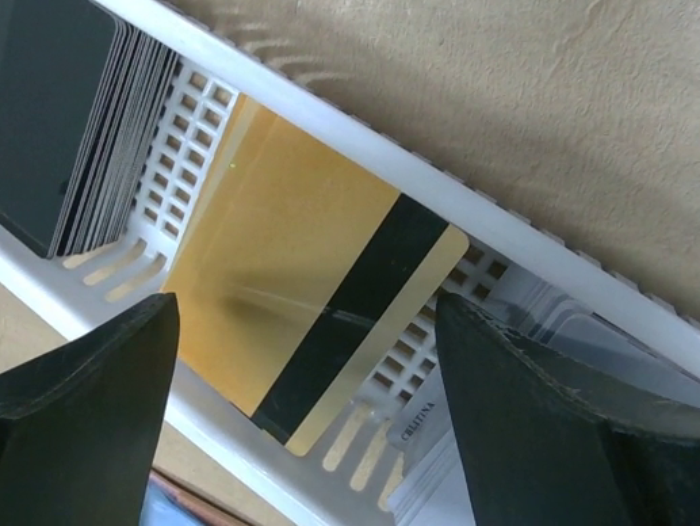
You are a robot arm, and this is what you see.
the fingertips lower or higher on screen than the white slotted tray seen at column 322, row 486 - higher
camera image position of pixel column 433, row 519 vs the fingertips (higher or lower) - lower
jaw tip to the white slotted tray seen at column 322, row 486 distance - 6 centimeters
